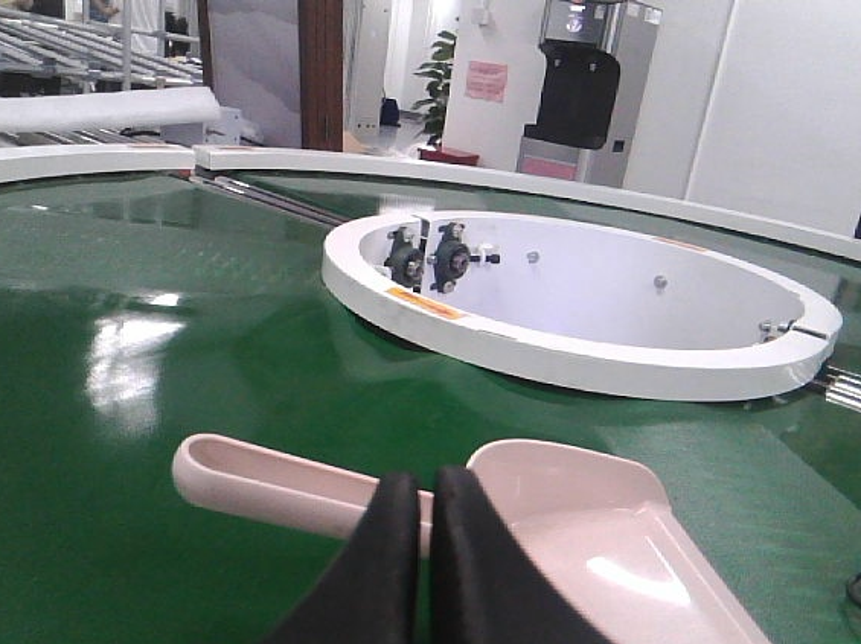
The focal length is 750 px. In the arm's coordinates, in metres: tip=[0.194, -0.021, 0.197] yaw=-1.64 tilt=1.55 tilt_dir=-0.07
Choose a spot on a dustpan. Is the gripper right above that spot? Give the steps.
Dustpan: pixel (614, 533)
Where the gripper would land: below the image
Gap right in the image ≈ 0.137 m
Gap up in the image ≈ 0.257 m
Image right, in the arm's axes = (cos(yaw), sin(yaw)) = (cos(-1.64), sin(-1.64)) = (-0.069, -0.998)
Image up, in the arm's axes = (-sin(yaw), cos(yaw)) = (0.998, -0.069)
Move = gap right × image right + gap up × image up = 0.137 × (-0.069, -0.998) + 0.257 × (0.998, -0.069) = (0.247, -0.154) m
Target = tip + move = (0.194, -0.021) + (0.247, -0.154) = (0.441, -0.175) m
Length of the move = √(0.247² + (-0.154)²) = 0.291 m
Lined up (within 0.02 m)? 0.291 ≥ 0.02, so no
